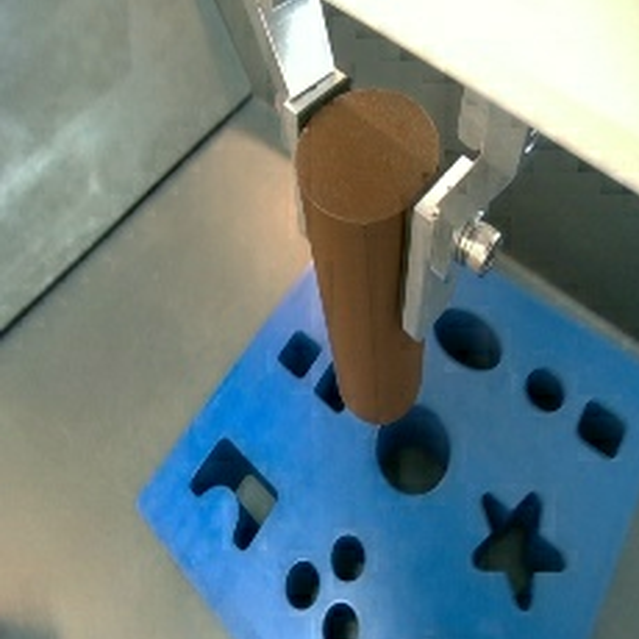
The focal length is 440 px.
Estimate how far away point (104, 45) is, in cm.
44.1
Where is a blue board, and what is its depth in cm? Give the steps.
Pixel: (529, 440)
Opposite edges: (195, 418), (611, 566)
Apparent span = √((611 − 195)² + (566 − 418)²) = 442 px
Physical span ≈ 24.3 cm
Depth = focal length × physical span / apparent span = 440 × 24.3 / 442 = 24.2 cm
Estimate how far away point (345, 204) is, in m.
0.11
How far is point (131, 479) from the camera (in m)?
0.32
